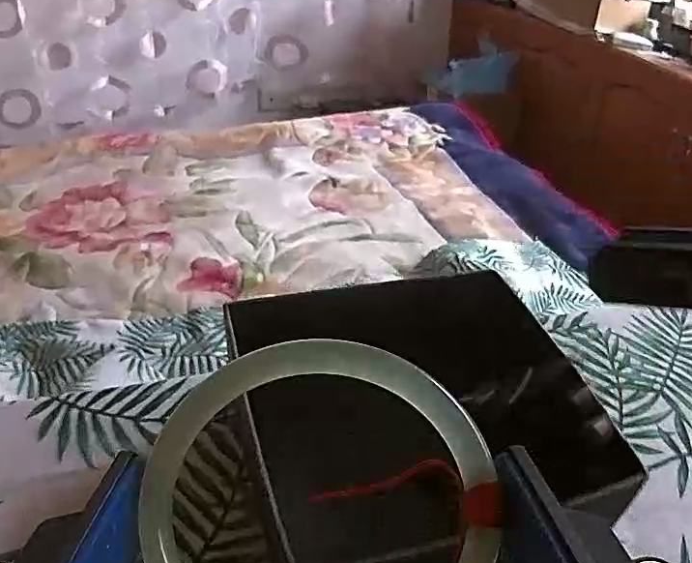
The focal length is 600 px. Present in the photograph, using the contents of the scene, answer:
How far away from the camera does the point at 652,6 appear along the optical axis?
1.538 meters

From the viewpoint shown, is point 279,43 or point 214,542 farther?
point 279,43

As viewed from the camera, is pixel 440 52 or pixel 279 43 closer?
pixel 279 43

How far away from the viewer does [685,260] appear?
14.6 centimetres

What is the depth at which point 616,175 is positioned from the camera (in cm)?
155.8

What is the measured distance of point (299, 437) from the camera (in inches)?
9.71

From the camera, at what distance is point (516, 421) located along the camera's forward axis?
0.251m

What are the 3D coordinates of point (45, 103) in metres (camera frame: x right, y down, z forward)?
(-0.987, -0.602, 1.733)

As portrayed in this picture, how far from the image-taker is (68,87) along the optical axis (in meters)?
1.738

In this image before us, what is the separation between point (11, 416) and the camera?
0.254 meters

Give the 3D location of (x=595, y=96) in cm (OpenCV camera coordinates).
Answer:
(72.8, -54.2, 156.8)

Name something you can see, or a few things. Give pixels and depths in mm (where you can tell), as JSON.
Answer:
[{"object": "black box", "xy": [473, 350], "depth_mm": 275}, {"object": "jade bangle", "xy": [320, 514]}]

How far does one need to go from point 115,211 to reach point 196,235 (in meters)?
0.188

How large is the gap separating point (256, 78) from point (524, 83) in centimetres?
91.6

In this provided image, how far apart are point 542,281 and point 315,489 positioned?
70.9 cm

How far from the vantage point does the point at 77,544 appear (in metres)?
0.077

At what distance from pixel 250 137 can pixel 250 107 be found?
0.809m

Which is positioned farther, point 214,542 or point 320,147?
point 320,147
